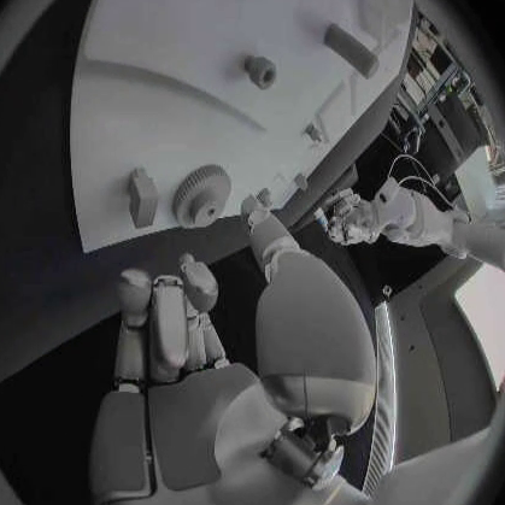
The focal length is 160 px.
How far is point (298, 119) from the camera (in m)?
0.14
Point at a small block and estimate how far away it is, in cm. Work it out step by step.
Pixel: (142, 199)
Edge pixels: (143, 169), (143, 227)
Size in the image = 227 − 169 = 58 px
Actual size ≈ 3.0 cm
Depth = focal length × actual size / size in the image = 160 × 3.0 / 58 = 8.3 cm
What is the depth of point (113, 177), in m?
0.08
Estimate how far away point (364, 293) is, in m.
1.76
